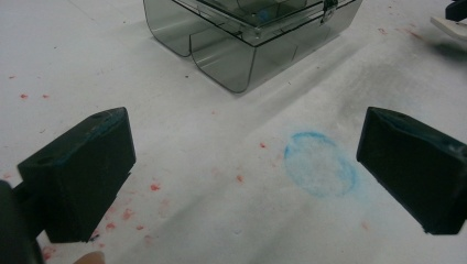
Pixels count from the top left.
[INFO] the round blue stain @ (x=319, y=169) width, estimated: 45 millimeters
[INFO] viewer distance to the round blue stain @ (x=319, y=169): 148 millimeters
